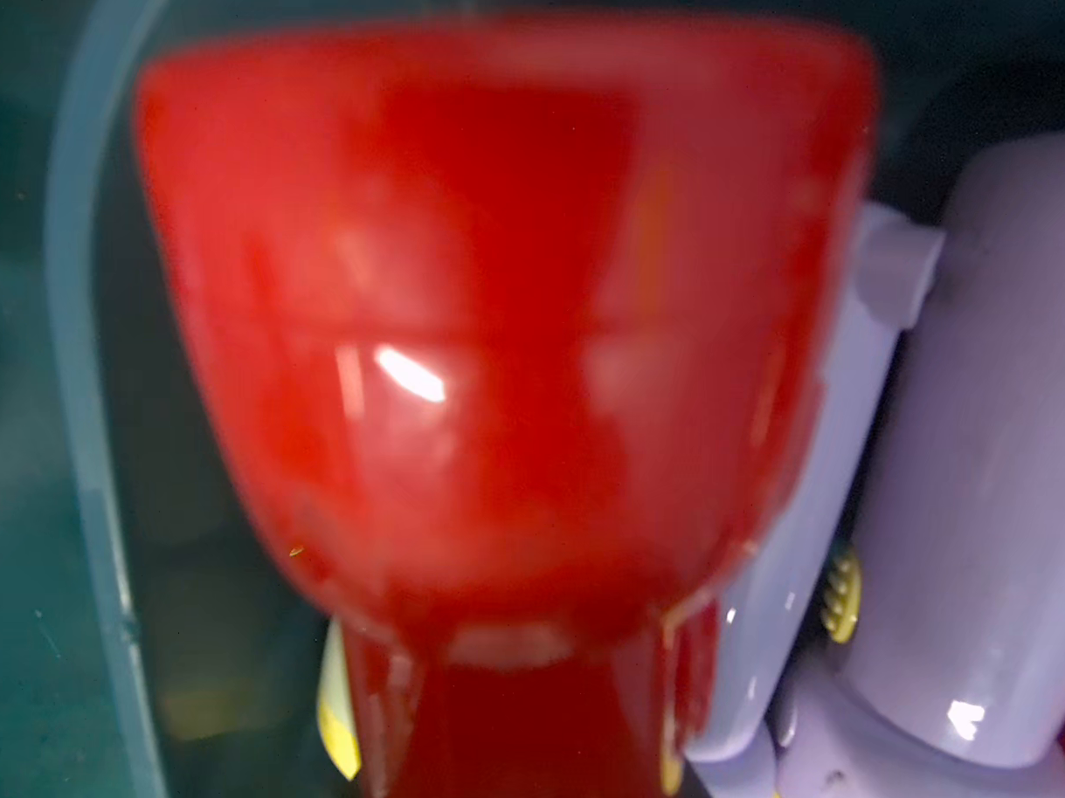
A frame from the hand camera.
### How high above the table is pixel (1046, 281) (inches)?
roughly 1.2 in

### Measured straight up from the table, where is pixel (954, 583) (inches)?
roughly 1.4 in

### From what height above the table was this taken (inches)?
roughly 4.9 in

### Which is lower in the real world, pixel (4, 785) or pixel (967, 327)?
pixel (4, 785)

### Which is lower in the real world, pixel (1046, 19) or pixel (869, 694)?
pixel (1046, 19)

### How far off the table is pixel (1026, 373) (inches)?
roughly 1.3 in

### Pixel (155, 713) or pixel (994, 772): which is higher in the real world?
pixel (155, 713)

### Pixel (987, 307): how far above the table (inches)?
roughly 1.1 in

